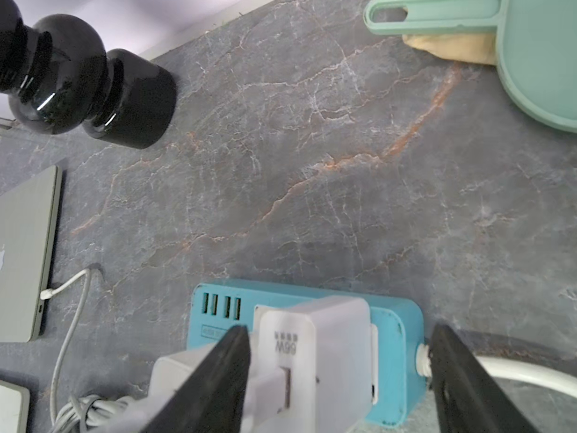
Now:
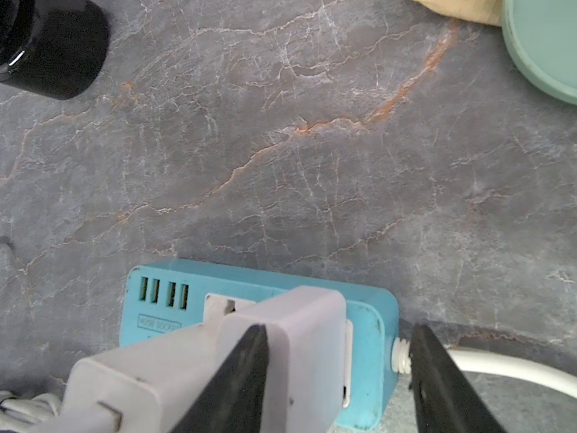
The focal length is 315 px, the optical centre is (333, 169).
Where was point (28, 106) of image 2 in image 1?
[116, 155]
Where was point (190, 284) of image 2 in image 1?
[242, 297]
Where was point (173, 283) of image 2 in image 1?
[228, 297]
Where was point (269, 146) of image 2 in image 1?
[303, 180]
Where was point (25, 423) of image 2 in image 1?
[111, 419]
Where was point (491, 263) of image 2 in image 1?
[501, 282]
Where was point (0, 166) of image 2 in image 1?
[94, 204]
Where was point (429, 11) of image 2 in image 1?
[433, 57]
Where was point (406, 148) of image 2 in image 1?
[419, 178]
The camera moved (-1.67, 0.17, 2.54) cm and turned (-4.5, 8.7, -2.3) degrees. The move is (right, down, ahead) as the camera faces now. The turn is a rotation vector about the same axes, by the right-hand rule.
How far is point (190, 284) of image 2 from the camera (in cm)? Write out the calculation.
Match in image 1: (242, 297)
Lens distortion: small, but non-square pixels can throw off triangulation
Estimated depth ≈ 17.2 cm
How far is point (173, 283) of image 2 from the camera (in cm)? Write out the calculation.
Match in image 1: (228, 297)
Lens distortion: small, but non-square pixels can throw off triangulation
Estimated depth ≈ 17.8 cm
